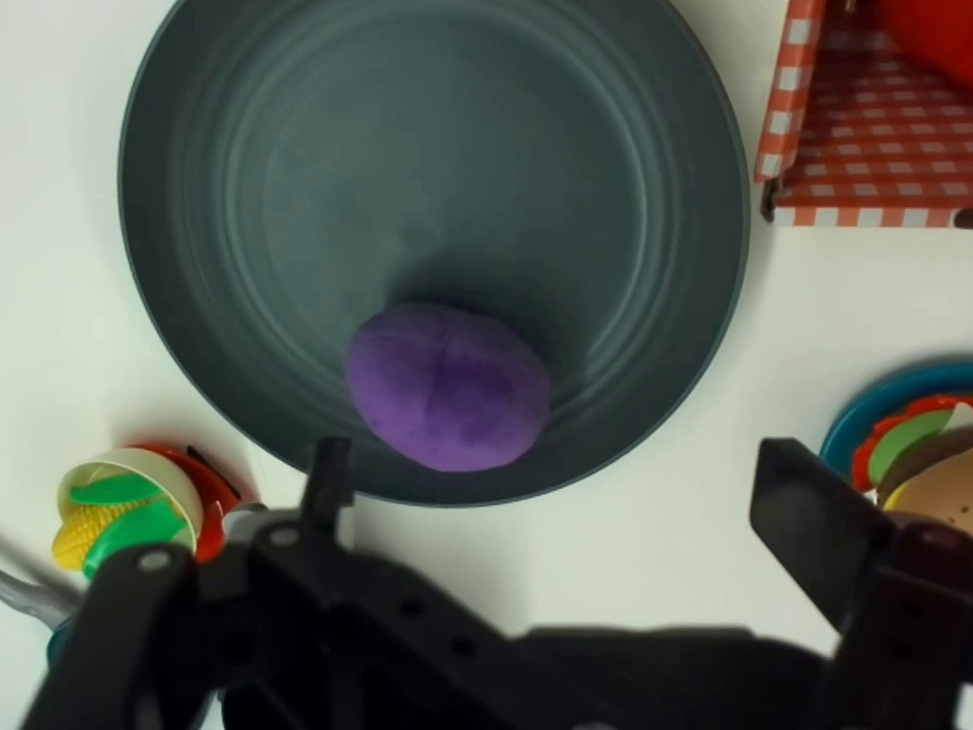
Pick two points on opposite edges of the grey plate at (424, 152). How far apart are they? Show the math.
Real size ~ 25.6 cm
Edge pixels: (127, 253), (748, 253)
Size in the image = 748 - 127 = 621 px
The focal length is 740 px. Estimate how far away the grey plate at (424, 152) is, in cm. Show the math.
Distance from the camera = focal length * real size / size in the image = 740 * 25.6 / 621 = 30.5 cm
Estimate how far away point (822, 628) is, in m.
0.376
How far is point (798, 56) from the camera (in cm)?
19.2
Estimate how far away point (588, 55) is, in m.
0.273
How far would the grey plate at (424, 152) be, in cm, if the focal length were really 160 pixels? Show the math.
Distance from the camera = focal length * real size / size in the image = 160 * 25.6 / 621 = 6.6 cm
